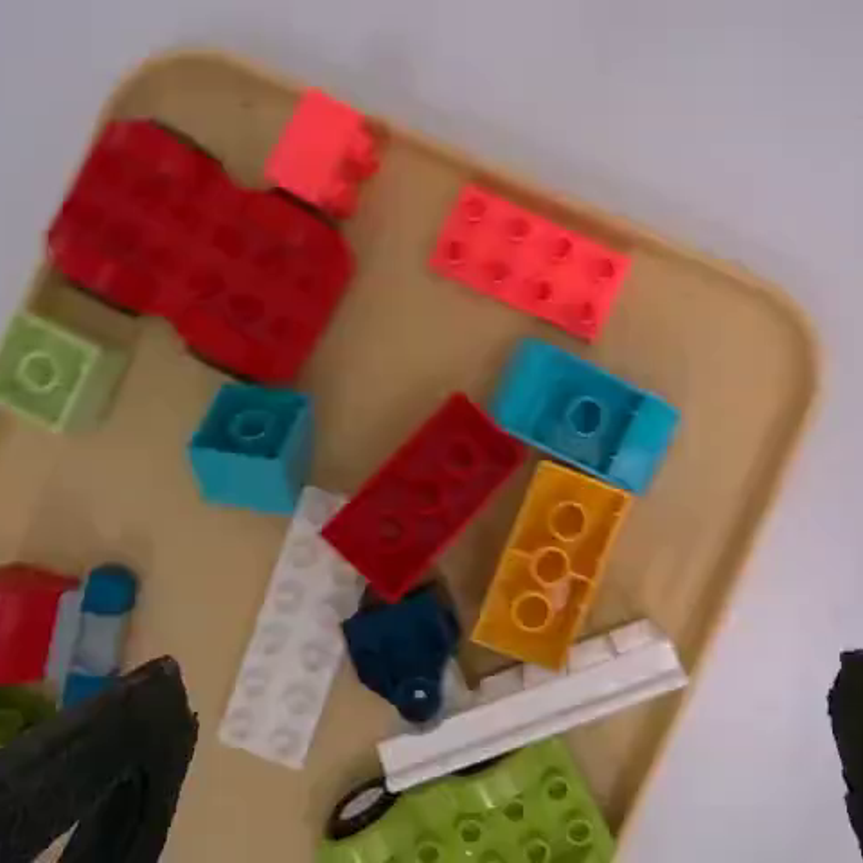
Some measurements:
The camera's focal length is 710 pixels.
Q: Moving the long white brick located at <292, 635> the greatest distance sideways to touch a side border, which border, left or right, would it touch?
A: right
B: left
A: A: right
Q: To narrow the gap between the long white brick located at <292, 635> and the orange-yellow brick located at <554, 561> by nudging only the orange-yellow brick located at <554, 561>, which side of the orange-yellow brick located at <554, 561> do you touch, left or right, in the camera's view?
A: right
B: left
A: A: right
